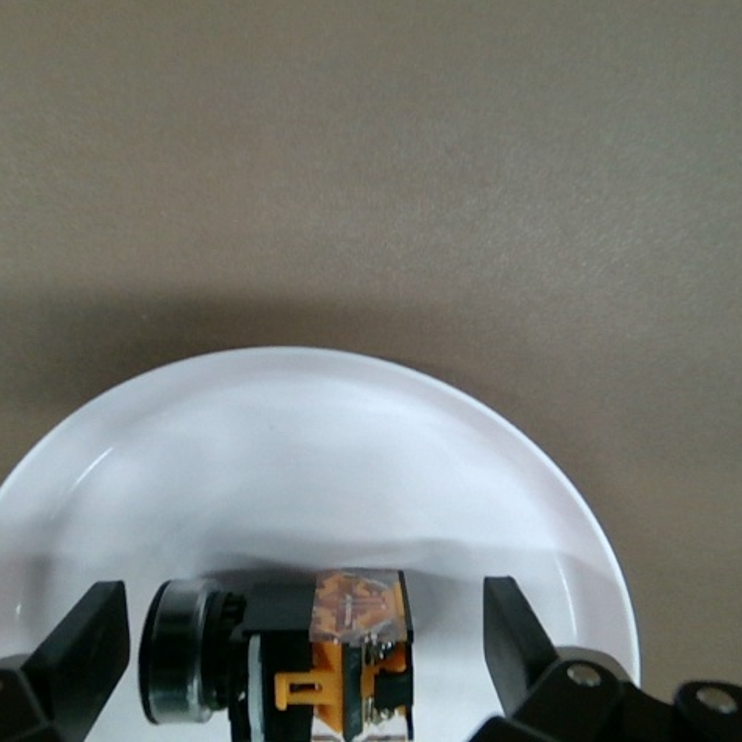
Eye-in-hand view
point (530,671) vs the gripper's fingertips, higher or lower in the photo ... Lower.
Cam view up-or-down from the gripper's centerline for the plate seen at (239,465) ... Up.
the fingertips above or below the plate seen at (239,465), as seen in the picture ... Below.
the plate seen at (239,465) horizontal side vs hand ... Left.
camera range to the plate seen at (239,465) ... 17cm.
